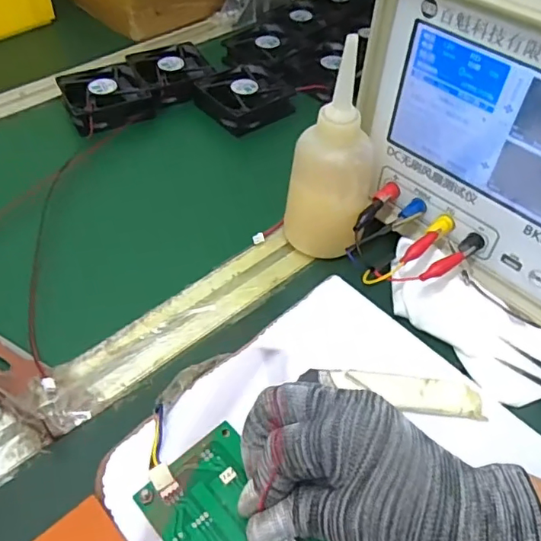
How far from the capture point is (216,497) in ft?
0.935

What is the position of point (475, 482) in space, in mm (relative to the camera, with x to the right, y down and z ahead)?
(95, 99, 246)

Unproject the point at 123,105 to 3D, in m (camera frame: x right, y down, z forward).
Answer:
(-0.149, -0.167, 0.534)

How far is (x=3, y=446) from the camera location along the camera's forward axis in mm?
318

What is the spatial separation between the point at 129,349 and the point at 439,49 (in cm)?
28.1

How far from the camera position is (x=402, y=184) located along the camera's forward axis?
406 millimetres

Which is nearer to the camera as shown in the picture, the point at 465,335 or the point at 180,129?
the point at 465,335

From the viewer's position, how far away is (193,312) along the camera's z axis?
387 mm

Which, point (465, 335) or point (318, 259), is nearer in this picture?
point (465, 335)

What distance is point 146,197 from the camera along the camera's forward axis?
0.542 metres

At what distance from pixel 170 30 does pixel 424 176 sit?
428mm

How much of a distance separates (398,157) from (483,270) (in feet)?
0.342

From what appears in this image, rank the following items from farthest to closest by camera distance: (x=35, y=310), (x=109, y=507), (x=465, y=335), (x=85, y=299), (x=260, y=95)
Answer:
(x=260, y=95), (x=85, y=299), (x=35, y=310), (x=465, y=335), (x=109, y=507)

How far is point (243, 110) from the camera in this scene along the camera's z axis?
20.61 inches

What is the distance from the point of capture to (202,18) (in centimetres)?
68.0

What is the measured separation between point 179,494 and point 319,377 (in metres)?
0.107

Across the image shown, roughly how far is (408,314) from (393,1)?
20.7 centimetres

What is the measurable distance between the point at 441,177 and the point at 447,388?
0.487 feet

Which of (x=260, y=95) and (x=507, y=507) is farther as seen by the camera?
(x=260, y=95)

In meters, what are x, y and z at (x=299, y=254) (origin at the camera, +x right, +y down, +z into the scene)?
(0.023, -0.012, 0.421)

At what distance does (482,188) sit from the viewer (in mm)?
356

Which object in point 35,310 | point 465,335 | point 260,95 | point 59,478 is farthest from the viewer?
point 260,95

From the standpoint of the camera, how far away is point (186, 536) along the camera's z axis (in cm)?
27.2
